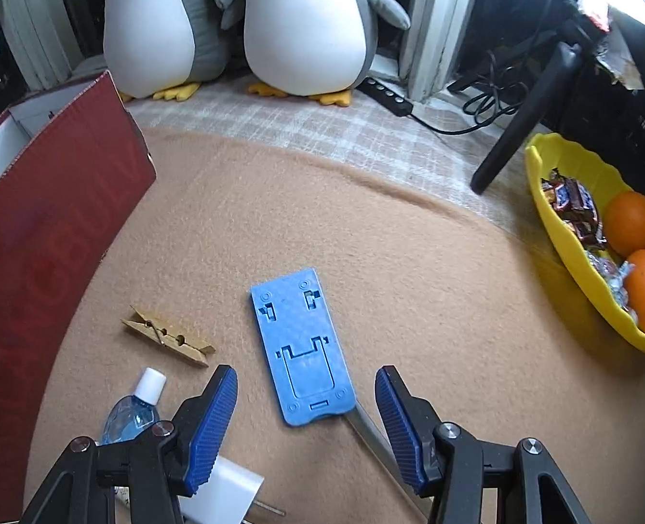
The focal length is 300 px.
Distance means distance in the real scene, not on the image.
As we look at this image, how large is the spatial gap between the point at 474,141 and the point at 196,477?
0.325 metres

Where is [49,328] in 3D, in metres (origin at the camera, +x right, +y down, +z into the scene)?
(-0.170, 0.035, 0.124)

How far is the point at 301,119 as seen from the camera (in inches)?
9.77

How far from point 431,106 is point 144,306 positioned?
325mm

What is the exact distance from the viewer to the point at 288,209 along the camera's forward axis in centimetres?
19.4

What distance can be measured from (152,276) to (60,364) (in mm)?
92

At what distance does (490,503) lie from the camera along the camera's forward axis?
4.28 inches

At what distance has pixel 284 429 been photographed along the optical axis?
130mm

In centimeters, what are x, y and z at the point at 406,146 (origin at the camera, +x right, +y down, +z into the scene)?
(7.3, -10.1, 23.9)

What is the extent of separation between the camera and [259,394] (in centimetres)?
13.7

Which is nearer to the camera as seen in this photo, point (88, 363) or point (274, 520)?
point (274, 520)

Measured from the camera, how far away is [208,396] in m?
0.087

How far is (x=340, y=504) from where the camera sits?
11.2 cm

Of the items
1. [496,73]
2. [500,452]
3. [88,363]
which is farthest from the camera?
[496,73]

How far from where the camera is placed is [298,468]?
0.394 feet

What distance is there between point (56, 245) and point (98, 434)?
0.115 metres

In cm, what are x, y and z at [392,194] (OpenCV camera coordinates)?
(5.0, -4.8, 20.6)

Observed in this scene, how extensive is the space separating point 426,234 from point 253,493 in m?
0.180

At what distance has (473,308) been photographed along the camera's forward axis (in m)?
0.168

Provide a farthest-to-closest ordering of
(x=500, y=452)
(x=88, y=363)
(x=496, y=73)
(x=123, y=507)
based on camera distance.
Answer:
(x=496, y=73)
(x=88, y=363)
(x=123, y=507)
(x=500, y=452)

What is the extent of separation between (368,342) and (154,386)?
11.6cm

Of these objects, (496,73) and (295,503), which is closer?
(295,503)
